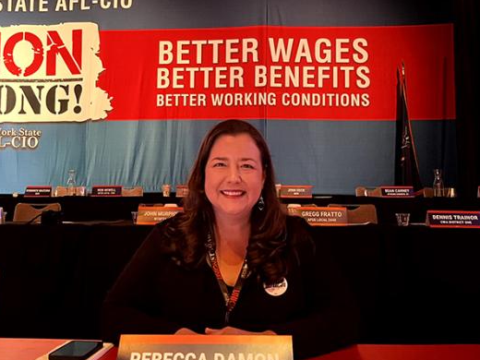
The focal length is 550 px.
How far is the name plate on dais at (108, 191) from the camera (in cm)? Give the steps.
Edge pixels: (91, 190), (122, 190)
Physical size ≈ 28.5 cm
Size in pixels = 122 - 91 = 31 px
Depth = focal length · physical size / size in pixels = 550 · 28.5 / 31 = 505.6 cm
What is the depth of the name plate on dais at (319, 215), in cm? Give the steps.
Edge pixels: (291, 213), (348, 213)
Physical size ≈ 27.7 cm
Size in pixels = 348 - 291 = 57 px
Depth = focal length · physical size / size in pixels = 550 · 27.7 / 57 = 267.3 cm
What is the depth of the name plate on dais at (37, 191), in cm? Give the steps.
Edge pixels: (24, 190), (52, 191)
Physical size ≈ 26.1 cm
Size in pixels = √((52 - 24)² + (191 - 190)²) = 28 px
Depth = focal length · physical size / size in pixels = 550 · 26.1 / 28 = 512.7 cm
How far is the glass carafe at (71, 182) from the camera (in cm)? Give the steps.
Edge pixels: (71, 168), (71, 196)
Physical size ≈ 31.1 cm
Size in pixels = 196 - 168 = 28 px
Depth = focal length · physical size / size in pixels = 550 · 31.1 / 28 = 610.9 cm
